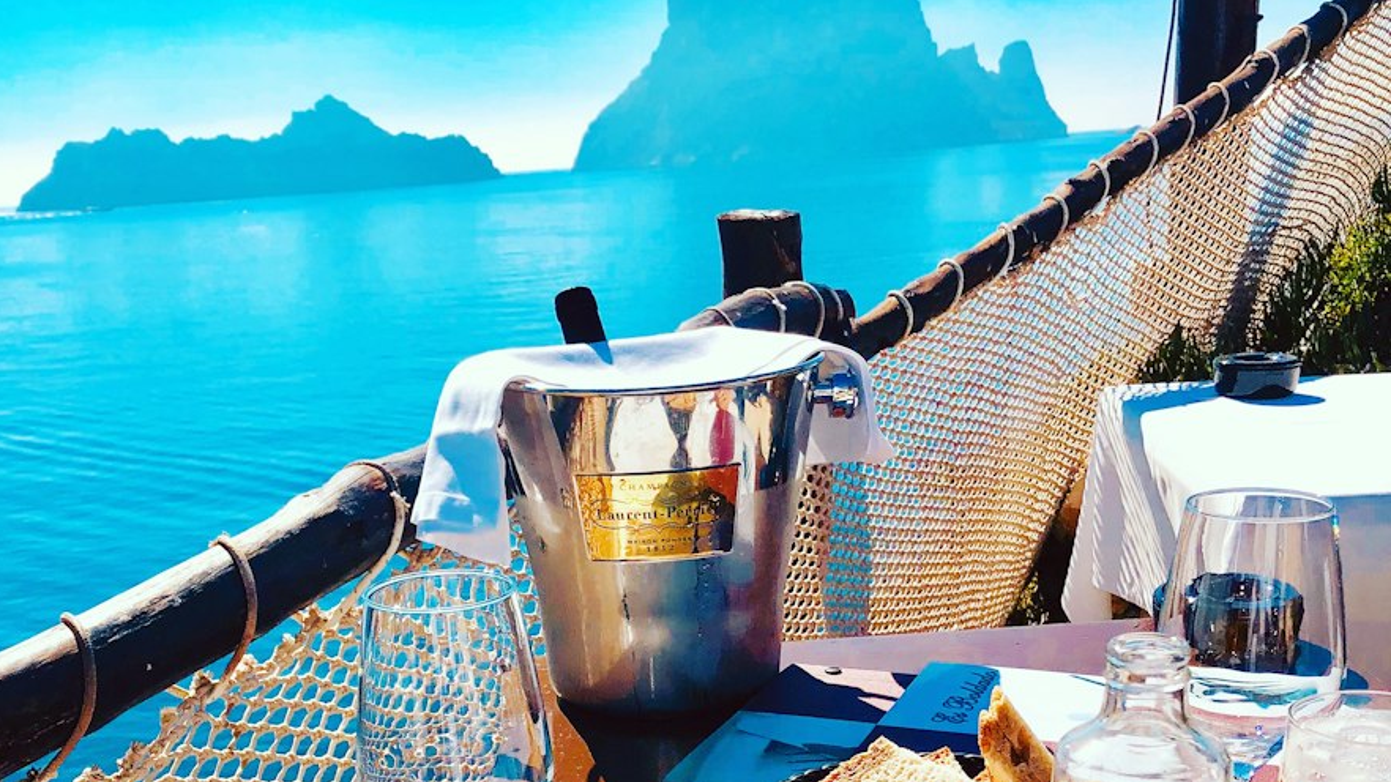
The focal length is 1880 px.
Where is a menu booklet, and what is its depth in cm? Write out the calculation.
Location: (865, 713)
Opposite edges: (667, 773), (1098, 678)
Span in the image = sqrt((1098 - 667)**2 + (773 - 678)**2) = 441 px
Physical span ~ 24.0 cm
Depth = focal length * physical span / span in the image = 1880 * 24.0 / 441 = 102.3 cm
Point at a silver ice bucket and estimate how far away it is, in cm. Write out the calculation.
Location: (664, 532)
Opposite edges: (617, 710), (699, 387)
Span in the image = sqrt((699 - 617)**2 + (710 - 387)**2) = 333 px
Physical span ~ 19.8 cm
Depth = focal length * physical span / span in the image = 1880 * 19.8 / 333 = 111.8 cm
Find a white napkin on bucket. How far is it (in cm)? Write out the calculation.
Location: (609, 366)
Opposite edges: (428, 458), (861, 358)
Span in the image = sqrt((861 - 428)**2 + (458 - 358)**2) = 444 px
Physical span ~ 26.8 cm
Depth = focal length * physical span / span in the image = 1880 * 26.8 / 444 = 113.5 cm
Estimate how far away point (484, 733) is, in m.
0.72
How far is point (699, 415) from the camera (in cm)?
108.3
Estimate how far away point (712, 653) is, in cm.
112.7
